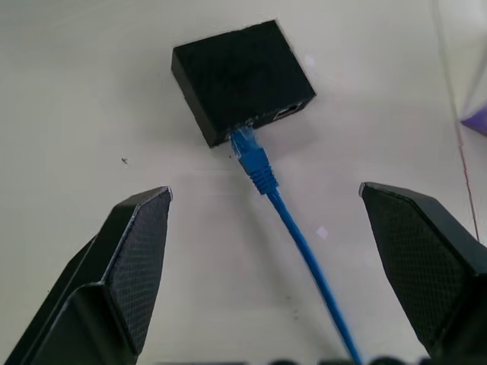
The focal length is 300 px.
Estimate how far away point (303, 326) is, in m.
0.125
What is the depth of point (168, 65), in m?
0.140
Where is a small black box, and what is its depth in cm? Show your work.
Pixel: (240, 77)
Edge pixels: (186, 100), (293, 55)
Apparent size = sqrt((293 - 186)^2 + (100 - 55)^2) = 116 px
True size: about 5.6 cm
Depth = focal length * true size / apparent size = 300 * 5.6 / 116 = 14.5 cm
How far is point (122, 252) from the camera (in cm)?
6.5
